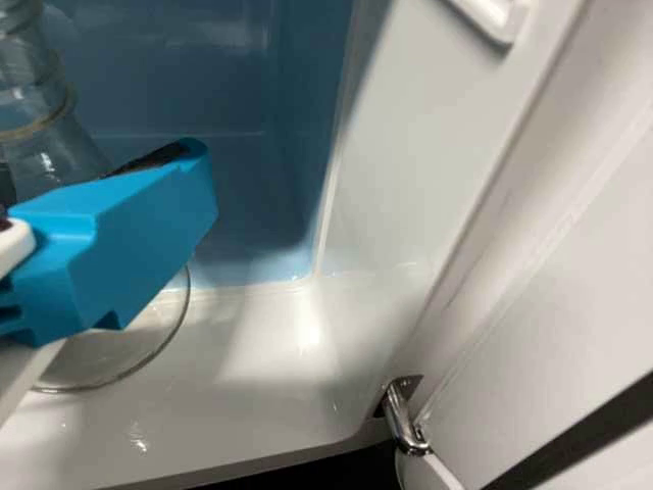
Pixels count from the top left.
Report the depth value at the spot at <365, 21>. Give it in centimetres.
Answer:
~14 centimetres
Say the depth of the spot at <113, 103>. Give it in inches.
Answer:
~11 inches
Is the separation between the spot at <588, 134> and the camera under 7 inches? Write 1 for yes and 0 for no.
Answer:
1
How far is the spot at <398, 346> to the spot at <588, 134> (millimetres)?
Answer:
~84 millimetres
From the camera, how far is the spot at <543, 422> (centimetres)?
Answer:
~11 centimetres
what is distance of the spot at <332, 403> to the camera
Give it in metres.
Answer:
~0.19 metres
